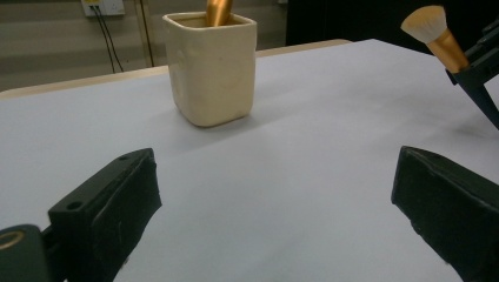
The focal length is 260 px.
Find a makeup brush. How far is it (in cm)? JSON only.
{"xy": [213, 14], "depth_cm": 28.1}
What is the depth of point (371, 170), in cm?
24.5
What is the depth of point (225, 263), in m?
0.166
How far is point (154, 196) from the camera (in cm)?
8.7
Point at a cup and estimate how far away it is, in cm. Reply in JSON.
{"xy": [210, 52], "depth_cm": 24.0}
